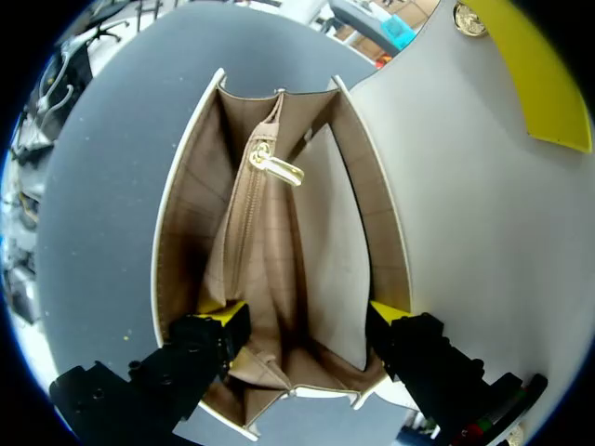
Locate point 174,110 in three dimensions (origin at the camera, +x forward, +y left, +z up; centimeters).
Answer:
(14.7, 14.5, 13.2)

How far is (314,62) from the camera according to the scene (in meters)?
0.266

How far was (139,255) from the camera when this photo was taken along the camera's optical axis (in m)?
0.125

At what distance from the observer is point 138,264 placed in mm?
124

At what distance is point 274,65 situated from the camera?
220 millimetres

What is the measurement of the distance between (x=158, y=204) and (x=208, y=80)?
6.55 inches

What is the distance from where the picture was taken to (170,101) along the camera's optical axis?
144 millimetres

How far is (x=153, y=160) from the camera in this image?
0.137 metres

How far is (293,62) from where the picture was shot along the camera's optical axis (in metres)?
0.240

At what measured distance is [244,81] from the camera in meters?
0.192

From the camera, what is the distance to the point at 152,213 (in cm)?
13.5

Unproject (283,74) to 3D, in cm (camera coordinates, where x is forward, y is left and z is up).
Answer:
(22.6, 3.7, 23.4)

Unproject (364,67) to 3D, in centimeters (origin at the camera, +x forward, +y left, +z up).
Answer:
(36.1, -14.7, 42.2)

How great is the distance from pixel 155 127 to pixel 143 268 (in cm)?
14.1
